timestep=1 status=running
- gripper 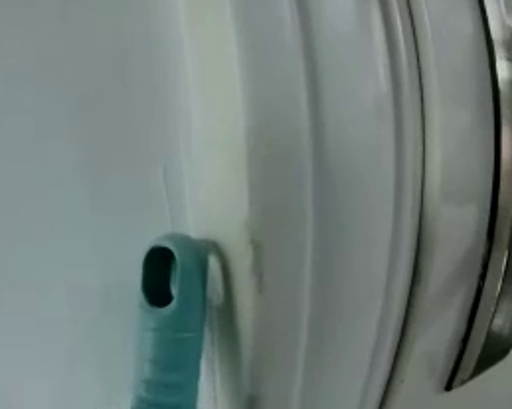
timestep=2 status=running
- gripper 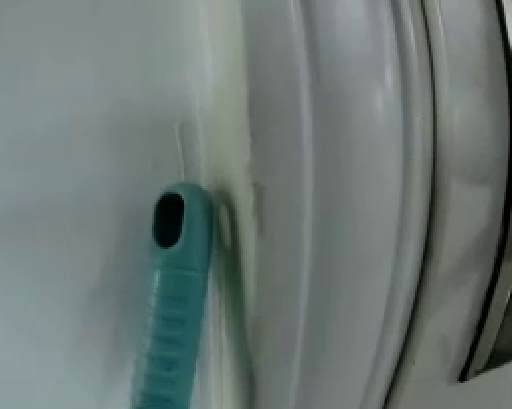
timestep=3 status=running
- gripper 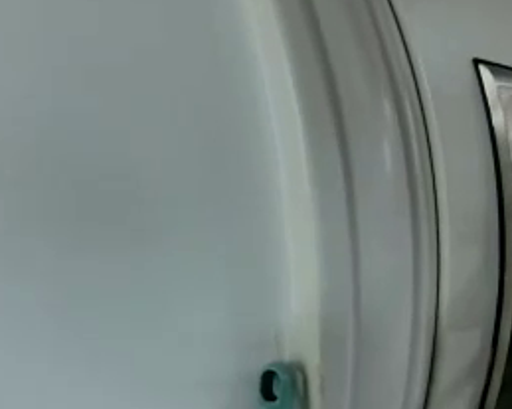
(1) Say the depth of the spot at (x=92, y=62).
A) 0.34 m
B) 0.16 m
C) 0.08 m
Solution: B
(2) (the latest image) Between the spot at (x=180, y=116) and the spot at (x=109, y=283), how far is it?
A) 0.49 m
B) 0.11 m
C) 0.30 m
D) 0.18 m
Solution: B
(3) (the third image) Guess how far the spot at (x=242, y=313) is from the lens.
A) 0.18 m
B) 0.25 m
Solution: A
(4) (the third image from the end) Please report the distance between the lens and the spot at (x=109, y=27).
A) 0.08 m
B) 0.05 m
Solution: A
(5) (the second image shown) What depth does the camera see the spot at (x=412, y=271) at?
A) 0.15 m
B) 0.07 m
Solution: A
